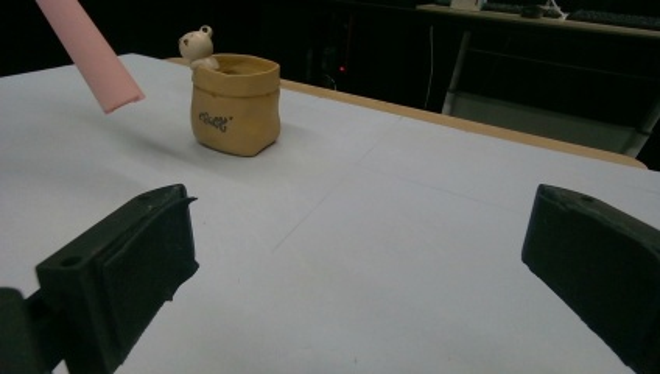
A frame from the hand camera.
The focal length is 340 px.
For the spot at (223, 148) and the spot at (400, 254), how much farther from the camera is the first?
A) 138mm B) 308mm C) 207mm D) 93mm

D) 93mm

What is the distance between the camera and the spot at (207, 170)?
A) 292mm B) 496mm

A) 292mm

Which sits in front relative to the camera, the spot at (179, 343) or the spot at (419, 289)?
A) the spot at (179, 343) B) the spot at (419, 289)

A) the spot at (179, 343)

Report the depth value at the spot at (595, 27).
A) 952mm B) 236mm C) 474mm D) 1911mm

A) 952mm

